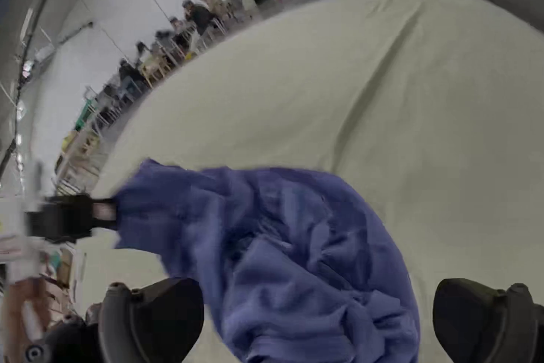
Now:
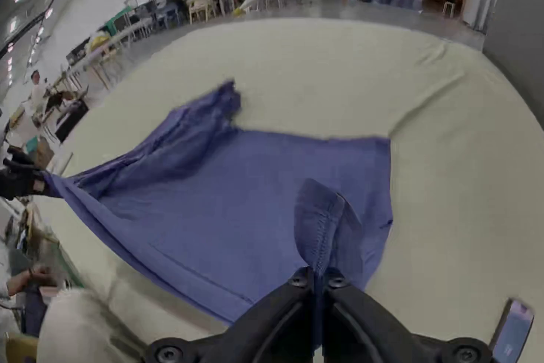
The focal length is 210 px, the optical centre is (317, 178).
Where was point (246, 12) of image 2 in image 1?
[196, 52]
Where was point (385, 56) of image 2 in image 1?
[336, 23]
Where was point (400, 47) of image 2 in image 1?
[347, 9]
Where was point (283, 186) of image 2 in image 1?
moved
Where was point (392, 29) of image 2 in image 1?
out of view
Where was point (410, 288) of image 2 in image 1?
[480, 267]
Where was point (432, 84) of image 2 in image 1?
[396, 25]
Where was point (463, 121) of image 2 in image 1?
[446, 45]
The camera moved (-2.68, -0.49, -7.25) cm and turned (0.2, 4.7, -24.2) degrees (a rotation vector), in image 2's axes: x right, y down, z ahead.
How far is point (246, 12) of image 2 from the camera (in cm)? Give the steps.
In image 1: (196, 52)
Lens distortion: too large to triangulate
Estimated depth ~ 358.4 cm
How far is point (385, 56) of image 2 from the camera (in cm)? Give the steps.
In image 1: (336, 23)
Lens distortion: too large to triangulate
Estimated depth ~ 63.0 cm
